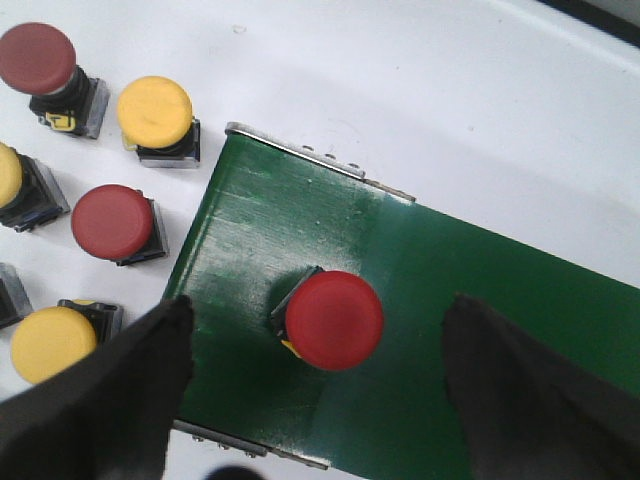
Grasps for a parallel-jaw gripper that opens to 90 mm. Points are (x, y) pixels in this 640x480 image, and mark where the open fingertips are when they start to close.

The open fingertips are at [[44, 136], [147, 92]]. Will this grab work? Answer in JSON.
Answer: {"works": false, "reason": "finger_hits_object"}

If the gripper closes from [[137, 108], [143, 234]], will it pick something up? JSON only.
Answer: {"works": false, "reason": "finger_hits_object"}

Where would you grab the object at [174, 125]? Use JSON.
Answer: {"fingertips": [[113, 151], [212, 107]]}

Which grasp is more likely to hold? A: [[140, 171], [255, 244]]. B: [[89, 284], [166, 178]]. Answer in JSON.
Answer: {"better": "B", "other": "slips"}

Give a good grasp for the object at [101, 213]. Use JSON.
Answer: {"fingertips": [[98, 277], [149, 178]]}

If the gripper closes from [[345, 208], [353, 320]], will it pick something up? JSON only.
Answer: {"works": false, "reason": "finger_hits_object"}

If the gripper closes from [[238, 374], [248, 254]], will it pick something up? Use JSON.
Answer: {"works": false, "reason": "misses"}

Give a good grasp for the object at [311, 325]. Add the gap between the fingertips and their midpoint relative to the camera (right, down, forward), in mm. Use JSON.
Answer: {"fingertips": [[294, 379], [352, 252]], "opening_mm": 61, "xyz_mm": [1, 43, 218]}

